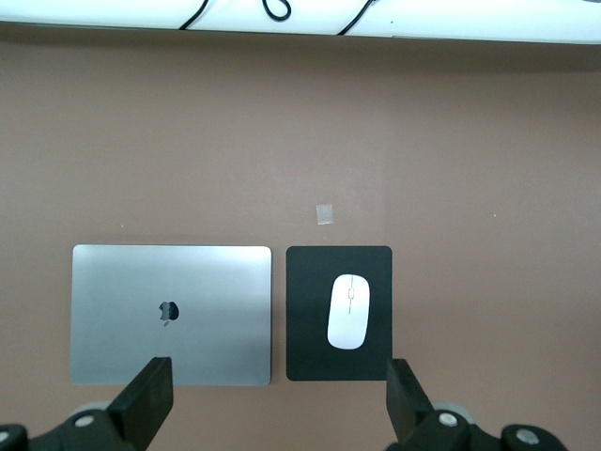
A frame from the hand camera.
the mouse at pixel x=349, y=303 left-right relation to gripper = right
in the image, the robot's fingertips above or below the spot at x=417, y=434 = above
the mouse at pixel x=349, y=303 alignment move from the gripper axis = 81 millimetres to the right; 85 millimetres down
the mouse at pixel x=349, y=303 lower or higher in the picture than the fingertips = higher
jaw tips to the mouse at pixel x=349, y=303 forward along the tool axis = 389 millimetres
